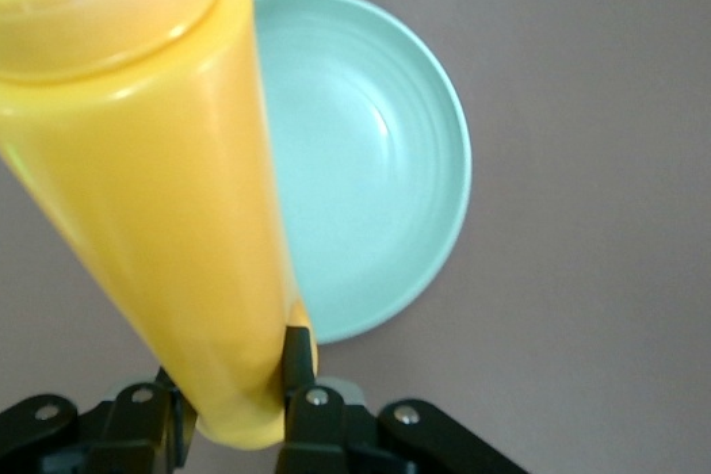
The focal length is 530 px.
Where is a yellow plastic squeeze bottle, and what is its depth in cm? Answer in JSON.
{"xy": [107, 76], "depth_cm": 6.3}
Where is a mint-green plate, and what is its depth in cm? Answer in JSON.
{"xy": [366, 118], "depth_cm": 30.7}
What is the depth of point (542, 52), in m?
0.293
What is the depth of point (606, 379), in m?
0.284
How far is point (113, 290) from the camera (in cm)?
9.2
